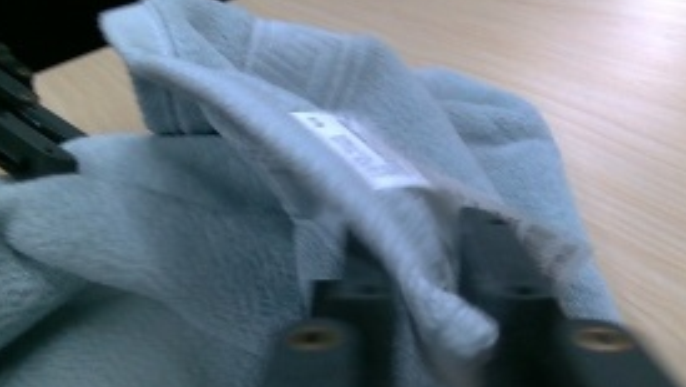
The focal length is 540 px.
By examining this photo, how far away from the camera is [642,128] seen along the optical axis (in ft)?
0.957

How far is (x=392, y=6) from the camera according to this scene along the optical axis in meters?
0.497

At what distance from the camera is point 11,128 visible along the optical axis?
24.1 centimetres

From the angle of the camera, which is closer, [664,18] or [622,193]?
[622,193]

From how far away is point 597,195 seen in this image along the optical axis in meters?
0.257

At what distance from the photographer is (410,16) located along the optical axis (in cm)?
47.0

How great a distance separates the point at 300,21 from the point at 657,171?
0.343m

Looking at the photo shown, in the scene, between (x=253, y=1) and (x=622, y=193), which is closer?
(x=622, y=193)

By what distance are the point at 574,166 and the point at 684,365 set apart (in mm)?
121

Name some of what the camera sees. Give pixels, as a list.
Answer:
- white label (355,148)

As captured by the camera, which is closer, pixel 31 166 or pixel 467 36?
pixel 31 166

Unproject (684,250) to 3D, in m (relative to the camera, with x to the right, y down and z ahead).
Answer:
(0.146, 0.024, 0.221)

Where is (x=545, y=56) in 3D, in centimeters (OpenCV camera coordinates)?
(14.1, -9.6, 37.4)

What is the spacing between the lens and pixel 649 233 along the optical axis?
0.232 metres

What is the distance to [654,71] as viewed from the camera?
13.24 inches

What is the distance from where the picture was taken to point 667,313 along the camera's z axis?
0.654 ft

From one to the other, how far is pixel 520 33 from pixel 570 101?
0.105m

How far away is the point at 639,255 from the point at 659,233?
0.059 ft
